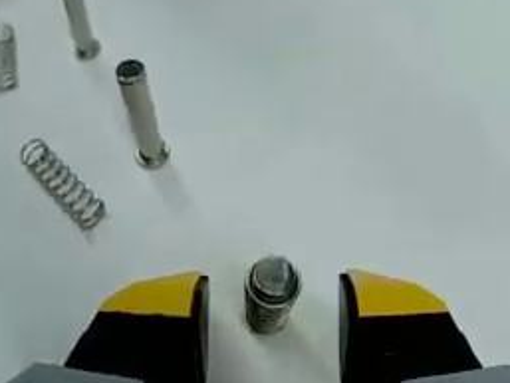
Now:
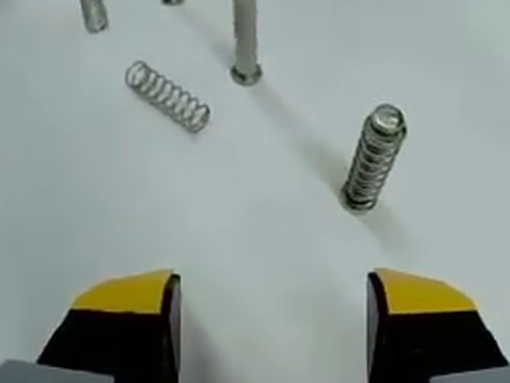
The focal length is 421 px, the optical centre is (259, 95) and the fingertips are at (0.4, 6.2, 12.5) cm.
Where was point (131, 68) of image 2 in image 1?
[28, 145]
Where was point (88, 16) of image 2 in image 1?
out of view
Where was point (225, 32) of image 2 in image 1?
[121, 113]
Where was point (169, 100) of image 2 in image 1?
[64, 188]
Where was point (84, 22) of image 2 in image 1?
out of view
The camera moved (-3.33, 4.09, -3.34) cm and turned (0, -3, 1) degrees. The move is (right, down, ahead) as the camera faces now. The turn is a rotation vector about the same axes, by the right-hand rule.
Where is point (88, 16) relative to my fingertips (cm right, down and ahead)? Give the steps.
In image 1: out of view, so can't triangulate
Depth by eye ≈ 26.1 cm
Right of the camera ≈ -11.4 cm
Down from the camera ≈ -5.2 cm
Offset = (right, down, depth) − fingertips = (-11.4, -5.2, 26.1) − (0.4, 6.2, 12.5) = (-11.8, -11.4, 13.6) cm
Between the fingers? no
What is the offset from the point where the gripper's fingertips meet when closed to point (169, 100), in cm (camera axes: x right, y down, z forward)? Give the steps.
In image 1: (64, 188)
Lens distortion: too large to triangulate
Depth by eye ≈ 21.3 cm
Right of the camera = (x − centre x) × depth ÷ focal length = (169 − 259) × 21.3 ÷ 421 = -4.6 cm
Down from the camera = (y − centre y) × depth ÷ focal length = (100 − 95) × 21.3 ÷ 421 = 0.3 cm
Offset = (right, down, depth) − fingertips = (-4.6, 0.3, 21.3) − (0.4, 6.2, 12.5) = (-5.0, -5.9, 8.8) cm
Between the fingers? no
